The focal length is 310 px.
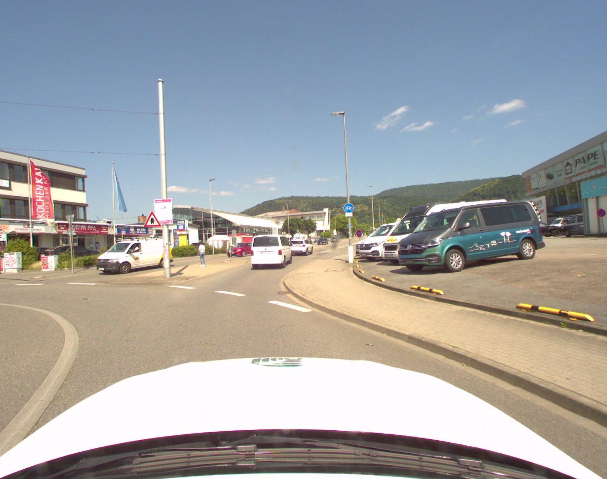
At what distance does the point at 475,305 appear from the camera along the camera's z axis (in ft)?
20.2

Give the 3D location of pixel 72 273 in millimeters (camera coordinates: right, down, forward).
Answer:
(-14561, 2124, 18261)

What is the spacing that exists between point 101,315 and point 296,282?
246 inches

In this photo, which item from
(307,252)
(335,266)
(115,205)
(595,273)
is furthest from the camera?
(307,252)

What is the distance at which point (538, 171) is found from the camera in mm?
53468

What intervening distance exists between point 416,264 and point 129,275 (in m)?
15.1

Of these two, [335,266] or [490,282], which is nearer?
[490,282]

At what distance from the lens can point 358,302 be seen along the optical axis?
7.27 m

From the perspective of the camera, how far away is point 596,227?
25.9 m

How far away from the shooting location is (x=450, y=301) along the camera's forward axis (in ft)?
21.8

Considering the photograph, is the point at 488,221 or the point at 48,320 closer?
the point at 48,320

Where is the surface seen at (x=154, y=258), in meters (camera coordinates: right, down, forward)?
(-9.74, 1.21, 19.38)

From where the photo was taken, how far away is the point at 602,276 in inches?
275

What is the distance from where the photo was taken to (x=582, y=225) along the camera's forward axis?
29671 mm

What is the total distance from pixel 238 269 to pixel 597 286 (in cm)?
1513

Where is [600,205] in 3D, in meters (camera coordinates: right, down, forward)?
(21.47, -2.43, 25.32)

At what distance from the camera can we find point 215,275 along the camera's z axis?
15.6 m

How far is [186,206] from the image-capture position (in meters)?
66.5

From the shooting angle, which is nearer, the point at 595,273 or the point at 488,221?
the point at 595,273

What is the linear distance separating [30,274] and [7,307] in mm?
14727

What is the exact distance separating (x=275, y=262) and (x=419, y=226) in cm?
816

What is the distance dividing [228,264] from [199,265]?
2.26 metres

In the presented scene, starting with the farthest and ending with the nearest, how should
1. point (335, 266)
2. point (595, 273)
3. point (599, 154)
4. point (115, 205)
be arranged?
point (599, 154) > point (115, 205) > point (335, 266) > point (595, 273)
